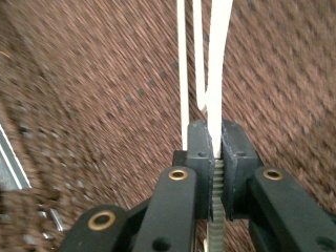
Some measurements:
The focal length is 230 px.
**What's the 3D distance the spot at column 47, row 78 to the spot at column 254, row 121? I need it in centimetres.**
about 19 centimetres

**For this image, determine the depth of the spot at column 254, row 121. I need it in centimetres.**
about 18 centimetres

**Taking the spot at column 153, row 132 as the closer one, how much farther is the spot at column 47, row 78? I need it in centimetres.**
about 3 centimetres

